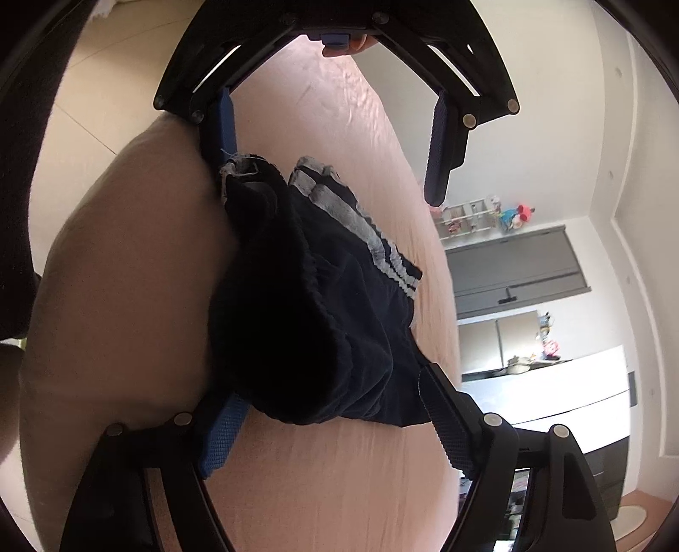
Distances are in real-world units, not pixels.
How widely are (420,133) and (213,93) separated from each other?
7.287 ft

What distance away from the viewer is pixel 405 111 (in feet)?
5.290

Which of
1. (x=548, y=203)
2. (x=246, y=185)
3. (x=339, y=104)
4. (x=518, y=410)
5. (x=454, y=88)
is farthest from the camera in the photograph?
(x=548, y=203)

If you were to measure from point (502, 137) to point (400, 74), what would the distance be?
104.3cm

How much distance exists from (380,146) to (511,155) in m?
2.229

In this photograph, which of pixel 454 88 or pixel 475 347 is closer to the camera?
pixel 454 88

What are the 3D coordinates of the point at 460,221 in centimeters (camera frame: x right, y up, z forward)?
(128.2, 75.7, 244.7)

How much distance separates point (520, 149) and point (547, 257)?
4.128ft

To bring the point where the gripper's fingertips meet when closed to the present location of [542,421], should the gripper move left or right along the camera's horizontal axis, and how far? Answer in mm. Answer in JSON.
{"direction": "right", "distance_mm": 1453}

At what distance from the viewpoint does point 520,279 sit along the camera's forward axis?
230.0 cm

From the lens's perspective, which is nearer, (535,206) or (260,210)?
(260,210)

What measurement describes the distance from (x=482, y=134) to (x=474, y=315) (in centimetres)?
177.0

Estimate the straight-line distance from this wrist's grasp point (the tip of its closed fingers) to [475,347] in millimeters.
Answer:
2148

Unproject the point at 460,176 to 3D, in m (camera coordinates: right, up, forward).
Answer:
(1.140, 1.094, 2.071)

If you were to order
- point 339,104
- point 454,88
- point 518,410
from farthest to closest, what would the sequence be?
1. point 518,410
2. point 339,104
3. point 454,88

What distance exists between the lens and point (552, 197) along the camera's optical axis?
2002mm

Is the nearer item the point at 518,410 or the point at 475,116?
the point at 475,116

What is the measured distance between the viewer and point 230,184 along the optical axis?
93 millimetres

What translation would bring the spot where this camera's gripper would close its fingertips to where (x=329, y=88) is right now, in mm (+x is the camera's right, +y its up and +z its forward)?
(-13, 297, 126)

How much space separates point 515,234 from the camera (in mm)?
2517

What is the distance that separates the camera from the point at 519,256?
2403mm

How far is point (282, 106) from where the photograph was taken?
160 millimetres

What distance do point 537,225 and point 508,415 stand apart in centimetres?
228.1

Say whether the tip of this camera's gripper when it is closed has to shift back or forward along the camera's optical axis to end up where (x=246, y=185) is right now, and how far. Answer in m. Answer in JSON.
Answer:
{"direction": "back", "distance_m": 0.034}

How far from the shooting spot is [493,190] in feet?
7.000

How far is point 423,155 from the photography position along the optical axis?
1.964 m

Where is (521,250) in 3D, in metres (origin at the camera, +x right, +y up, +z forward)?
(2.097, 0.489, 2.410)
